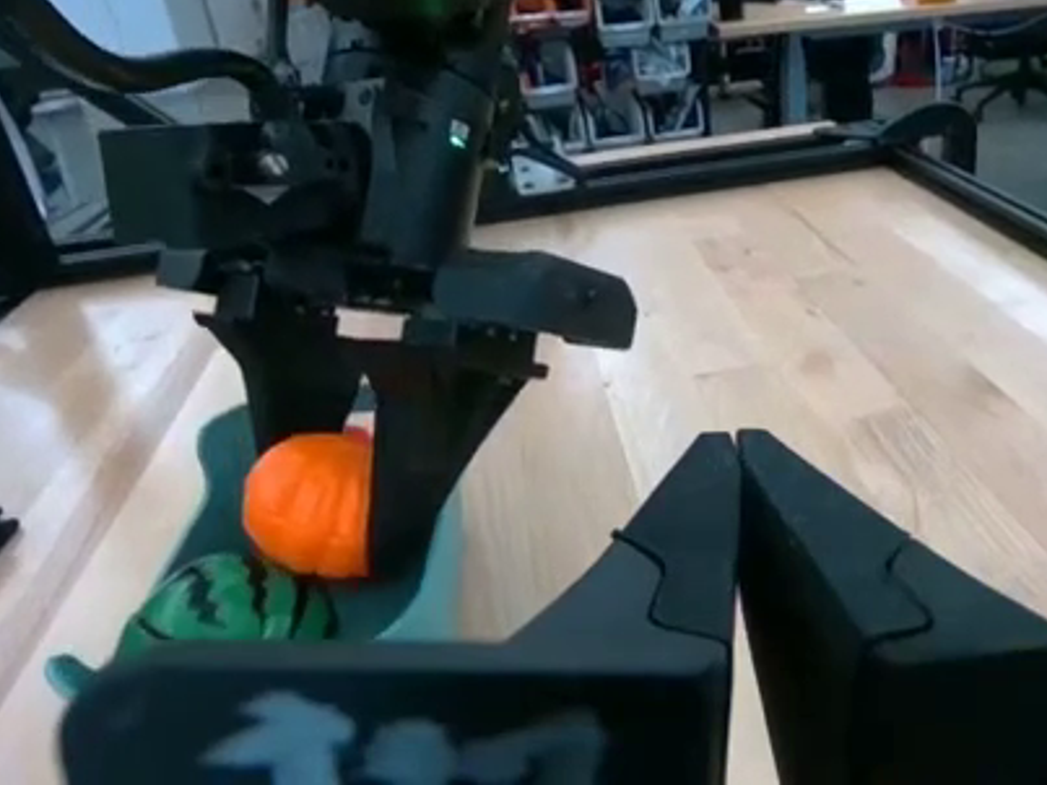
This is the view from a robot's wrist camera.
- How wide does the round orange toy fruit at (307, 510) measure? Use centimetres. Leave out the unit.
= 3.9
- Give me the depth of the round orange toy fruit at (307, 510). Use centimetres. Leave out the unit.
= 25.1
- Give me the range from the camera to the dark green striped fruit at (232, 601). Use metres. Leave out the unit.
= 0.244
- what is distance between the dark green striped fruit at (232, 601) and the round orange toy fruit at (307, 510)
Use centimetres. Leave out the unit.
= 3.3
